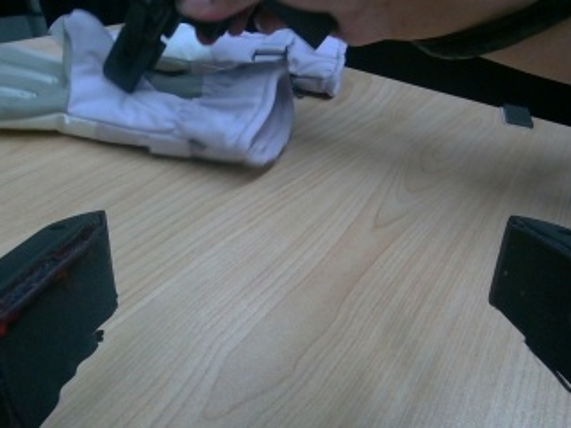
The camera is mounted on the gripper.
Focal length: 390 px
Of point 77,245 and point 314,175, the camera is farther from point 314,175.
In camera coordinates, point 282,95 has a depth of 0.270m.
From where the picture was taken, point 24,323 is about 0.058m away.
